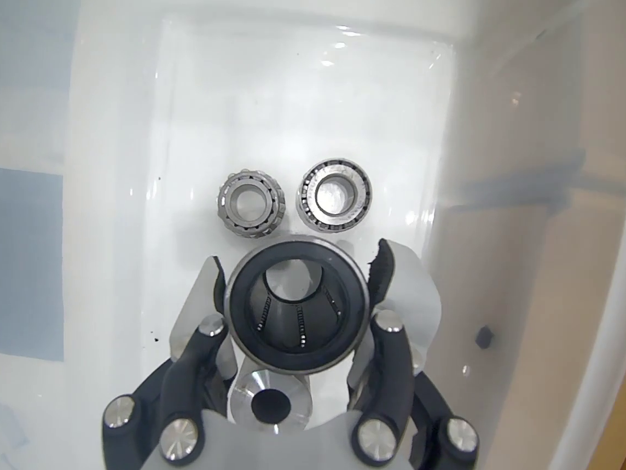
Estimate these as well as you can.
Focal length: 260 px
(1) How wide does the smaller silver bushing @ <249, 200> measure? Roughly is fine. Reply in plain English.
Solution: roughly 4 cm
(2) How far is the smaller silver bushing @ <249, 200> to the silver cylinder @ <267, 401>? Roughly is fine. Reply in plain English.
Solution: It comes to 10 cm.
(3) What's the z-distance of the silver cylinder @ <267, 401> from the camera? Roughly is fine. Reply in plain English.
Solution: The depth is 12 cm.
